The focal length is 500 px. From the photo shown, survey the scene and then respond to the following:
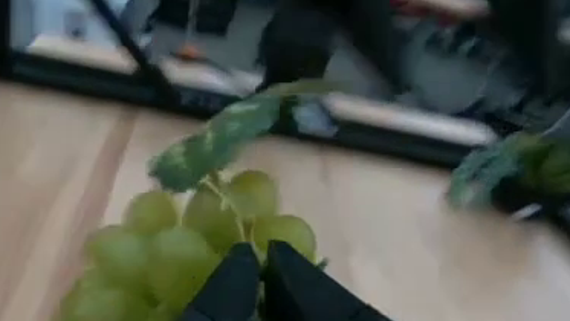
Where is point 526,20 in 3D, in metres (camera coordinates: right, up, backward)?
(0.104, 0.061, -0.236)

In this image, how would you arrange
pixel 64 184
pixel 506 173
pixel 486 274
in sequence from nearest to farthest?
pixel 64 184
pixel 486 274
pixel 506 173

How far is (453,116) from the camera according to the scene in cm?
334.1

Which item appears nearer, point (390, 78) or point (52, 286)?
point (390, 78)

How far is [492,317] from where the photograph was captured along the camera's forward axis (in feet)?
1.558

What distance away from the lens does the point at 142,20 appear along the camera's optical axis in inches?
114.27

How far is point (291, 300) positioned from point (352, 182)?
1.751 ft

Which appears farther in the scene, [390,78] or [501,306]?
[501,306]

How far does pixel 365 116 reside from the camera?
76.0 cm

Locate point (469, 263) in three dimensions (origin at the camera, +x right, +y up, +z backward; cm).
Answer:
(18.7, -10.7, -53.7)

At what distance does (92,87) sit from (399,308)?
42.7 cm

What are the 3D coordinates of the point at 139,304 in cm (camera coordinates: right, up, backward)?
(-3.8, -3.8, -12.4)

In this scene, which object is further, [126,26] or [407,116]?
[407,116]

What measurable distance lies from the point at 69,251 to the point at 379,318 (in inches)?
14.30

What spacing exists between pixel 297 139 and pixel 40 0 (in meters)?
1.866

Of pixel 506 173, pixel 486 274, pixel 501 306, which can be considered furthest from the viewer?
pixel 506 173

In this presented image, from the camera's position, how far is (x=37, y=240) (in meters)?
0.376

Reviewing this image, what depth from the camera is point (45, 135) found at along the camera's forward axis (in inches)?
19.72

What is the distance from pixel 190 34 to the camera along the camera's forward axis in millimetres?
3449

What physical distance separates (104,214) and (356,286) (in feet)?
0.774

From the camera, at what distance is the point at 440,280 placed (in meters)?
0.497

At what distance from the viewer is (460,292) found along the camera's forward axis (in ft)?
1.609

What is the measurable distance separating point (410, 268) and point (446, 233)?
0.096m
